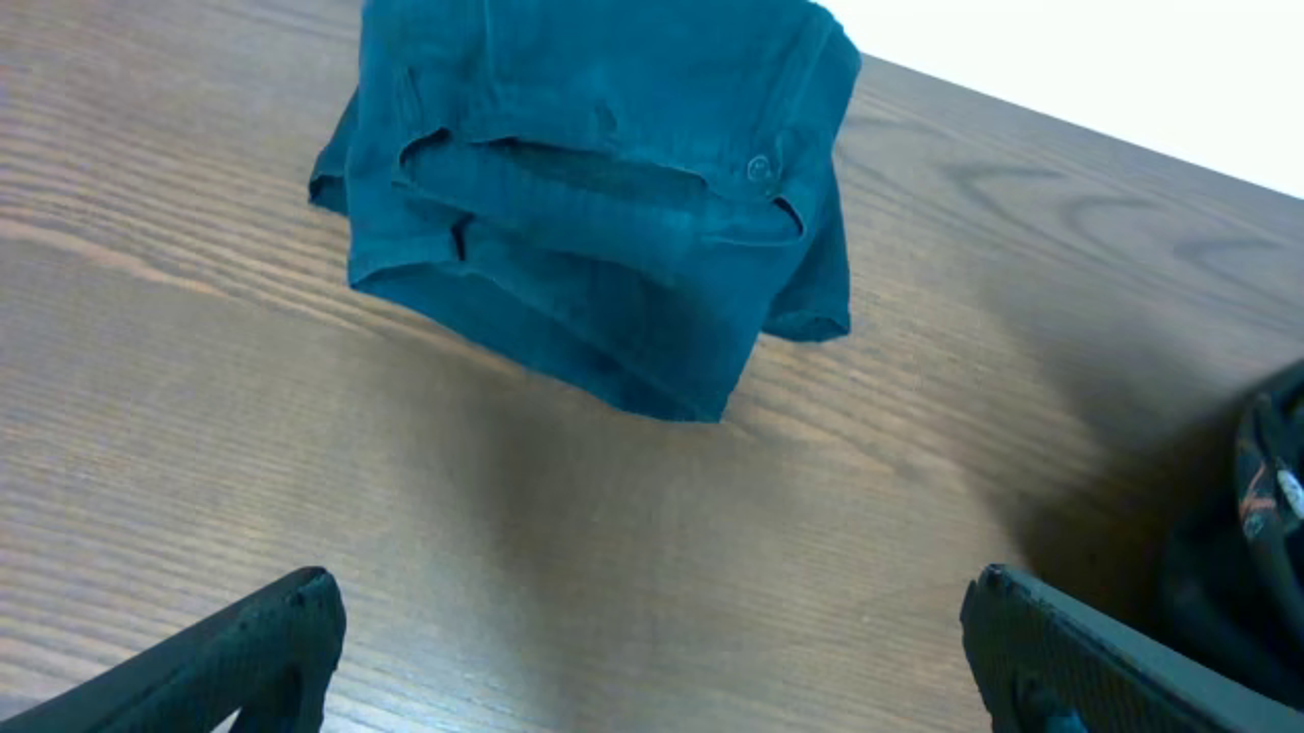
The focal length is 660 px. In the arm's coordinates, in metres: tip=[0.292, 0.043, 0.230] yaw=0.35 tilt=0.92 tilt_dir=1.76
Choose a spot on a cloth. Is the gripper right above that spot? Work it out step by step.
Cloth: at (573, 172)
Where the gripper would land: (541, 659)
Gap right in the picture ≈ -0.008 m (measured in the arm's xy plane; from this camera angle, the point appears right of the landing spot)
Gap up in the picture ≈ 0.241 m
Picture right, in the arm's axes = (cos(yaw), sin(yaw)) = (cos(0.35), sin(0.35)) = (0.939, 0.343)
Picture up, in the arm's axes = (-sin(yaw), cos(yaw)) = (-0.343, 0.939)
Move = gap right * picture right + gap up * picture up = -0.008 * (0.939, 0.343) + 0.241 * (-0.343, 0.939) = (-0.090, 0.224) m
Goal = tip + move = (0.292, 0.043) + (-0.090, 0.224) = (0.202, 0.267) m
Distance to move = sqrt((-0.090)^2 + 0.224^2) = 0.241 m
Lined up (within 0.02 m)? 0.241 >= 0.02, so no
